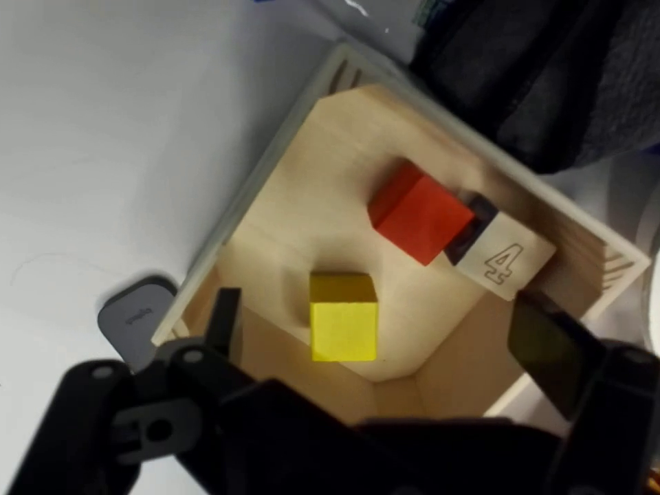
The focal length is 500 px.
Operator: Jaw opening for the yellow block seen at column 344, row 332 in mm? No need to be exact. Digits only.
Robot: 30
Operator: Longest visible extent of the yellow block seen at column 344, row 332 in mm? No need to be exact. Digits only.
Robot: 43
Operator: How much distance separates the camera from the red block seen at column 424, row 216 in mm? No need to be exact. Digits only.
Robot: 205
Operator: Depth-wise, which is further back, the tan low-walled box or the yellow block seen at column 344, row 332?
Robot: yellow block
